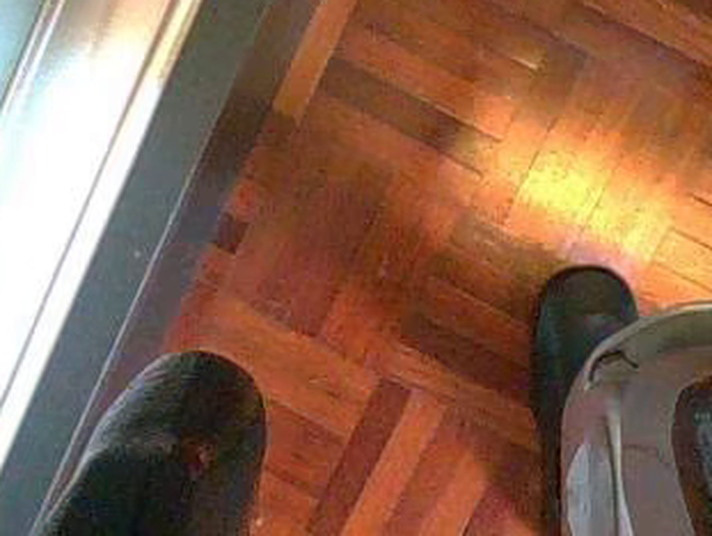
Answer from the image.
[request] Need depth of the spot at (433,285) from the camera. Measure in centimeters.
[reply] 63.7
[request] Compute the depth of the spot at (465,3) in camera coordinates. Measure in centimeters.
[reply] 62.6
[request] Looking at this photo, is the spot at (303,99) farther from the camera than the spot at (161,498)? True or false?
[reply] True
[request] How far away does the spot at (523,523) sit from the point where this was shot in centimeters?
[reply] 63.7
[request] distance from the spot at (161,498) to the spot at (303,99) in centimeters?
[reply] 58.6
[request] Find the real distance, not the image one, between the spot at (433,285) and the spot at (438,177). Measure in centimeters.
[reply] 7.2
